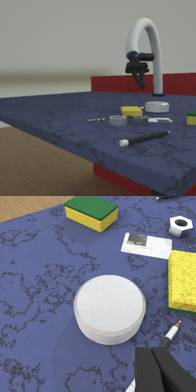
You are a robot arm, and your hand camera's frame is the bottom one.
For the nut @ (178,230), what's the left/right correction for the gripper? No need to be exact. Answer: right 10 cm
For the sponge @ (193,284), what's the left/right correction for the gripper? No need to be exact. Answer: right 9 cm
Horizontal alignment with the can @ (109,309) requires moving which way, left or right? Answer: left
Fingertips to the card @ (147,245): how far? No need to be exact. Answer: around 24 cm
